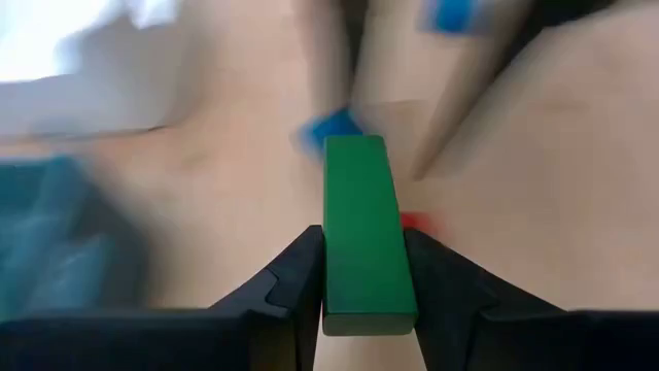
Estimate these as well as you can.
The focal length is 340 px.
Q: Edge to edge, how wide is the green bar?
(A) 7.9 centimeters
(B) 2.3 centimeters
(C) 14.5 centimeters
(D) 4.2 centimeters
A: B
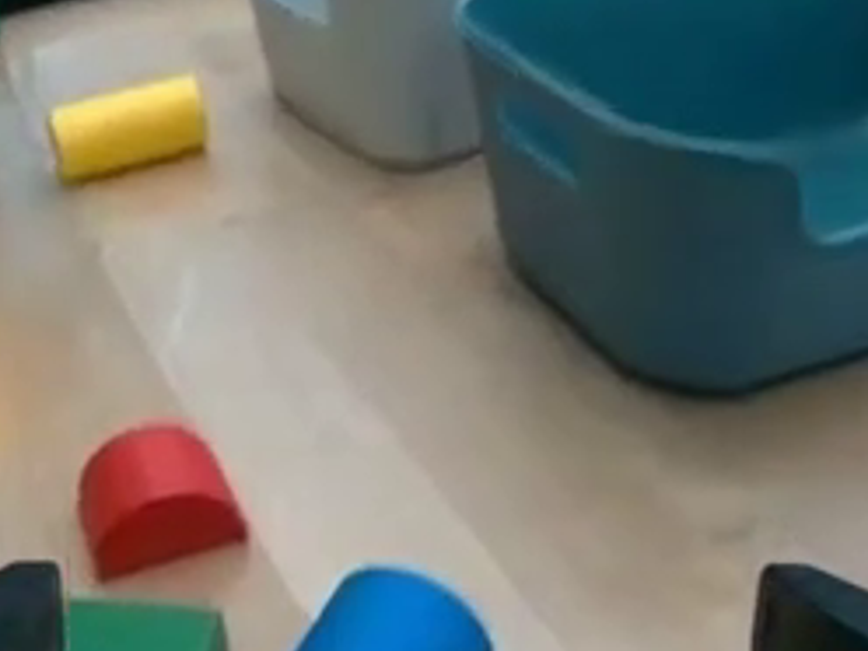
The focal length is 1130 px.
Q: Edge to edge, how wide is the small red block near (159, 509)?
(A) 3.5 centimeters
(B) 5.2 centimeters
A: A
